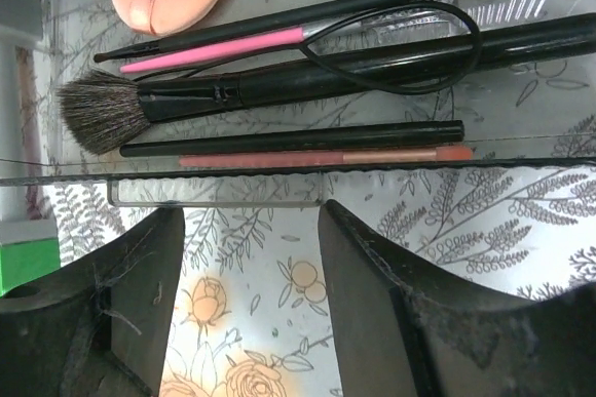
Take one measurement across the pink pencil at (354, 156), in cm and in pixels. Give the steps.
True size ~ 11.2 cm
Endpoints: (180, 163), (472, 152)
Size in the image = sqrt((472 - 180)**2 + (163 - 152)**2) = 292 px
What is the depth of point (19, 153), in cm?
22.1
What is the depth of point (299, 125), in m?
0.169
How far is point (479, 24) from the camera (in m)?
0.144
